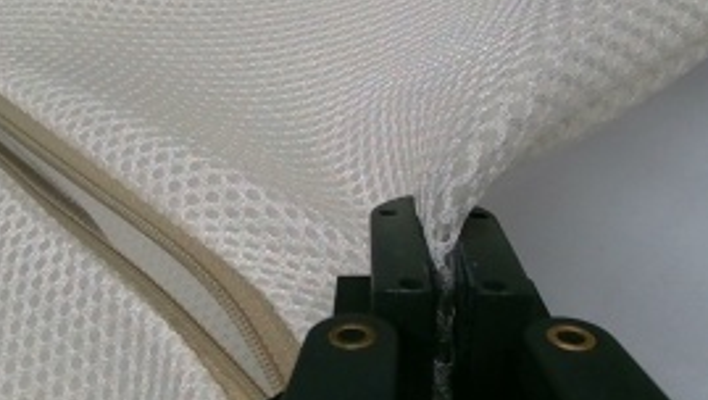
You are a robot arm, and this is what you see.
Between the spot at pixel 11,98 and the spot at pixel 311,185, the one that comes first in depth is the spot at pixel 311,185.
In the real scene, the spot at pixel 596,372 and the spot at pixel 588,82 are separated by 2.6 inches, point to point.
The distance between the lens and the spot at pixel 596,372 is 2.4 inches.
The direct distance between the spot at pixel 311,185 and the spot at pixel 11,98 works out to 4.0 inches.
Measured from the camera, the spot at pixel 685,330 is 5.5 inches away.
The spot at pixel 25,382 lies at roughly 4.7 inches from the camera.
